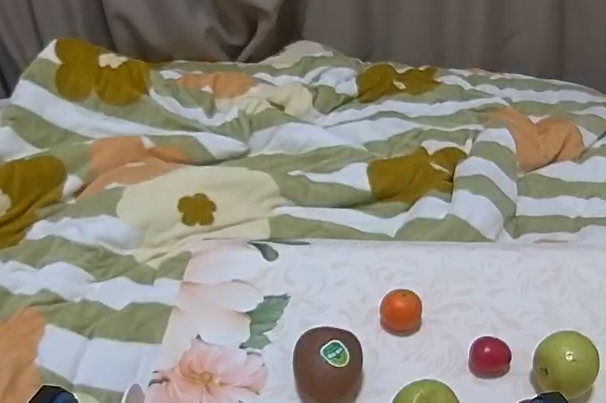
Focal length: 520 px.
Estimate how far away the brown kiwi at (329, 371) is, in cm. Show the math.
Actual size ~ 5.1 cm
Edge pixels: (293, 371), (363, 371)
Size in the image = 363 - 293 = 70 px
Depth = focal length * actual size / size in the image = 520 * 5.1 / 70 = 37.9 cm
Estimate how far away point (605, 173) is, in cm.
95.5
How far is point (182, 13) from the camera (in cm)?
134.6
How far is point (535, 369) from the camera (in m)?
0.37
